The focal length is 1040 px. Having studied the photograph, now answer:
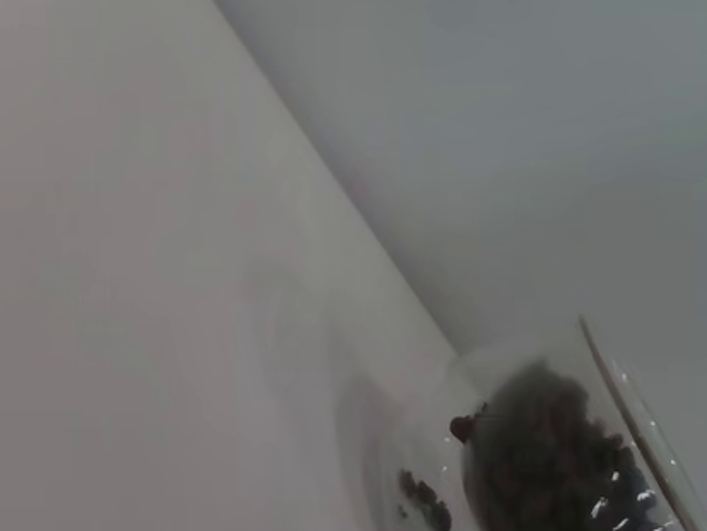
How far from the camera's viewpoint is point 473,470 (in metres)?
0.28

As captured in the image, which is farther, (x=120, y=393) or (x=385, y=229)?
(x=385, y=229)

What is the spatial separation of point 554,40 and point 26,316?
31.5cm

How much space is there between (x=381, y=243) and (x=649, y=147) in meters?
0.13

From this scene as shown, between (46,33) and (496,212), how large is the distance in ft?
0.90

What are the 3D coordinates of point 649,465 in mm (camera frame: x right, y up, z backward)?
(72, -49, -252)

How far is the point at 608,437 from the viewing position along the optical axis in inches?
10.15

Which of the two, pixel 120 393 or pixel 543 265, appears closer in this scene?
pixel 120 393

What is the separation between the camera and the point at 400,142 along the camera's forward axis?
47.4cm

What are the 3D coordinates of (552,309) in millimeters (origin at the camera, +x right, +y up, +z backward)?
(100, -22, -522)

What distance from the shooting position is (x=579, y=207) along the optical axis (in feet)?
1.60

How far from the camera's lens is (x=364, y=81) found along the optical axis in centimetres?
45.8

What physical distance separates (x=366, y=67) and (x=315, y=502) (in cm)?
24.9

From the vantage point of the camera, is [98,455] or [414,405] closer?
[98,455]

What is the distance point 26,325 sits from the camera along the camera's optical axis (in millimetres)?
183

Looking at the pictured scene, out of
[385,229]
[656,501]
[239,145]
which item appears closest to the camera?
[656,501]

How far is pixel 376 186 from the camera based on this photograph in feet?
1.60

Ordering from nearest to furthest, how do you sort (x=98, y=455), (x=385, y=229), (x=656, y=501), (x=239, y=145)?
(x=98, y=455) → (x=656, y=501) → (x=239, y=145) → (x=385, y=229)

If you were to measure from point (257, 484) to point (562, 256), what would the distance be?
0.30 meters

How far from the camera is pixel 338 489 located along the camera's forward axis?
0.895ft

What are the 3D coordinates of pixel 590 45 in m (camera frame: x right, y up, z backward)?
(0.101, 0.094, -0.446)

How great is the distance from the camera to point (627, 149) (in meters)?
0.47

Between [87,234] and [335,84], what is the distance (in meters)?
0.26
